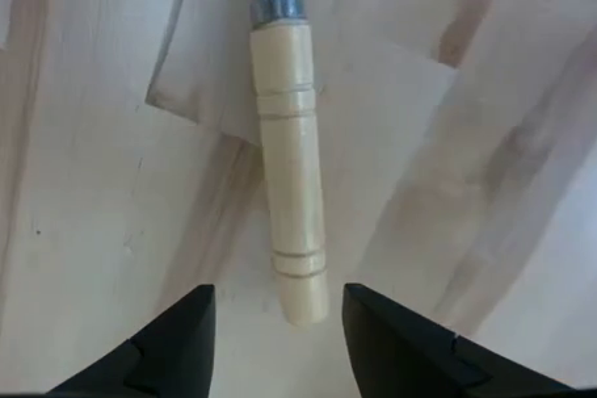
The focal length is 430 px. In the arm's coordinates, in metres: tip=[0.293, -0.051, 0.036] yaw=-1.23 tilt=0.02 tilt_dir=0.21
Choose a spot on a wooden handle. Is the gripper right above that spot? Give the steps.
Wooden handle: at (288, 171)
Spot straight below the gripper: (279, 260)
Offset right in the image ≈ 0.002 m
Offset up in the image ≈ 0.029 m
Image right, in the arm's axes = (cos(yaw), sin(yaw)) = (cos(-1.23), sin(-1.23)) = (0.334, -0.942)
Image up, in the arm's axes = (-sin(yaw), cos(yaw)) = (0.942, 0.334)
Move = offset right × image right + offset up × image up = 0.002 × (0.334, -0.942) + 0.029 × (0.942, 0.334) = (0.028, 0.008) m
Goal = tip + move = (0.293, -0.051) + (0.028, 0.008) = (0.321, -0.043) m
Distance to move = √(0.028² + 0.008²) = 0.029 m
Lined up (within 0.02 m)? 0.029 ≥ 0.02, so no
